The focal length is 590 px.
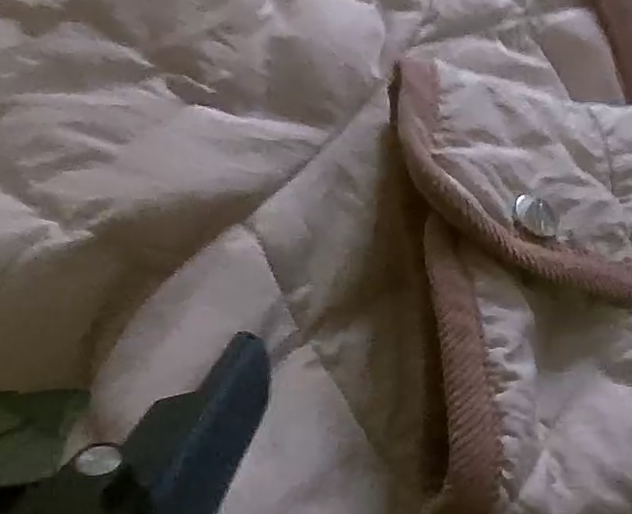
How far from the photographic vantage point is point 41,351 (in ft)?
0.519

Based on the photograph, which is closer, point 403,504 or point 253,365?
point 253,365

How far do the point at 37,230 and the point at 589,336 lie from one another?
0.152 metres

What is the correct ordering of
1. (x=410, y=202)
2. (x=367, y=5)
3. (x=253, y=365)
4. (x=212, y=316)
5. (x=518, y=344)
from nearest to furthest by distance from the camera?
(x=253, y=365), (x=518, y=344), (x=212, y=316), (x=410, y=202), (x=367, y=5)

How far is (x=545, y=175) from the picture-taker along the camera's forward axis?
0.165 meters

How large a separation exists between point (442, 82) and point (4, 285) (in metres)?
0.146

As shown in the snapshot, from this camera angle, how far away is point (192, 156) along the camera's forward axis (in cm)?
17.3

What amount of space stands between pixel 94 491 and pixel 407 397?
94 millimetres

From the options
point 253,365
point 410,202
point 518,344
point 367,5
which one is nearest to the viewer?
point 253,365

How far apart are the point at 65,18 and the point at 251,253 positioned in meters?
0.123

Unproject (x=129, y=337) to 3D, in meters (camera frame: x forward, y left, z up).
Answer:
(0.152, 0.050, -0.022)

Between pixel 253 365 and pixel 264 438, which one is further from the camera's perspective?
pixel 264 438

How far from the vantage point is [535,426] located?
12.4 centimetres

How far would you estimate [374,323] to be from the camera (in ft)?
0.524

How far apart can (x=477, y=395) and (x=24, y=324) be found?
4.81 inches

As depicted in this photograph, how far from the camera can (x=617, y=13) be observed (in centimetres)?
23.6

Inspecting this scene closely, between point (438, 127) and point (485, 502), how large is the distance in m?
0.102

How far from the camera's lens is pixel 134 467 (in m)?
0.080

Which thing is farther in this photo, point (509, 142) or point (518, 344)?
point (509, 142)

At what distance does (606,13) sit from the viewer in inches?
9.29

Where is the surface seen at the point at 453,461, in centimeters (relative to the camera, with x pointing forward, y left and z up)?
(12.1, -2.8, -4.5)

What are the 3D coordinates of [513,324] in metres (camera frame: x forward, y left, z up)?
(0.134, -0.046, -0.016)

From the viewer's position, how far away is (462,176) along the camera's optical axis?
6.04 inches
